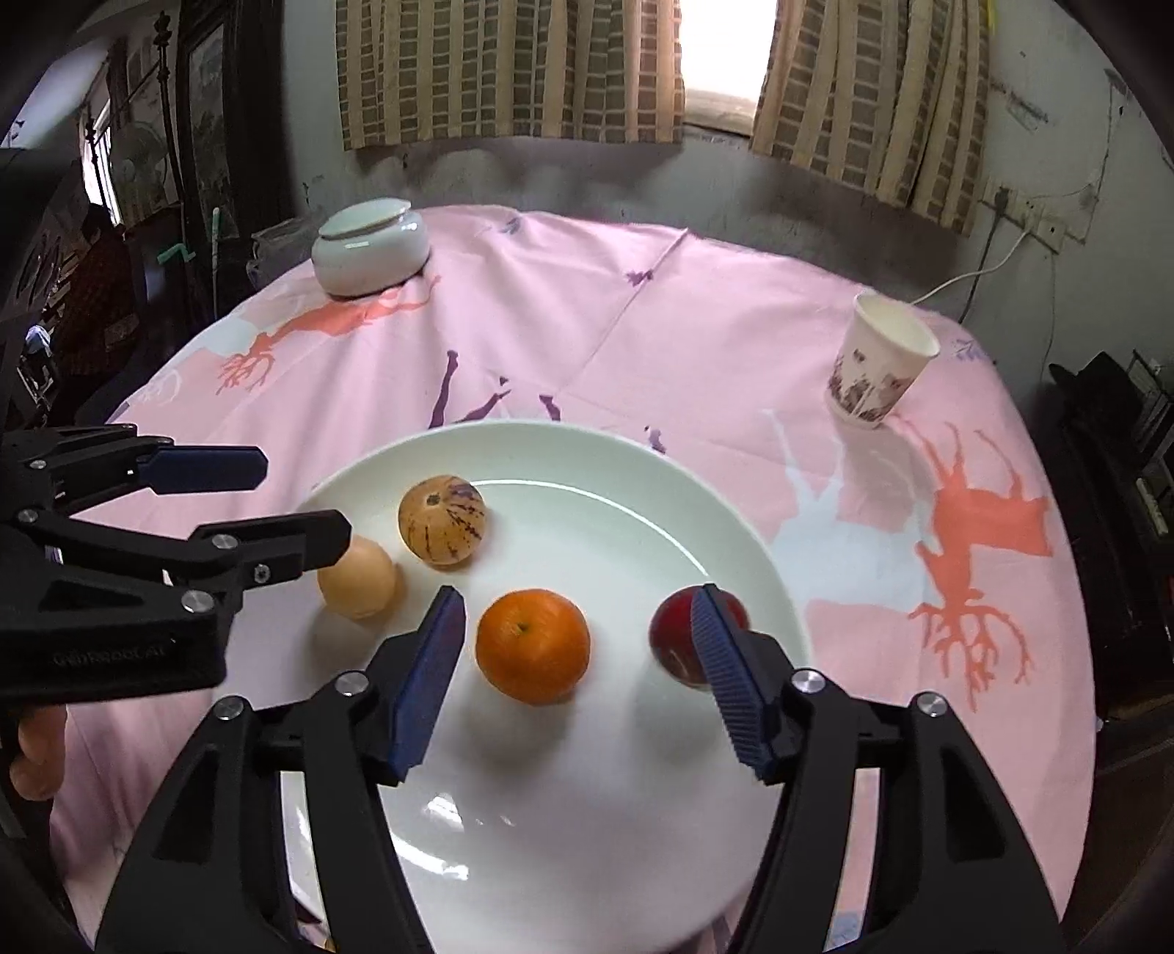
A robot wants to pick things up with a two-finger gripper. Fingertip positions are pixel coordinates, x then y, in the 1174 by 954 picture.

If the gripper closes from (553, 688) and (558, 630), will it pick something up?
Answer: No

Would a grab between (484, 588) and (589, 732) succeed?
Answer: Yes

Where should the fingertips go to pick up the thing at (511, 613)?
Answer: [[458, 679], [612, 633]]

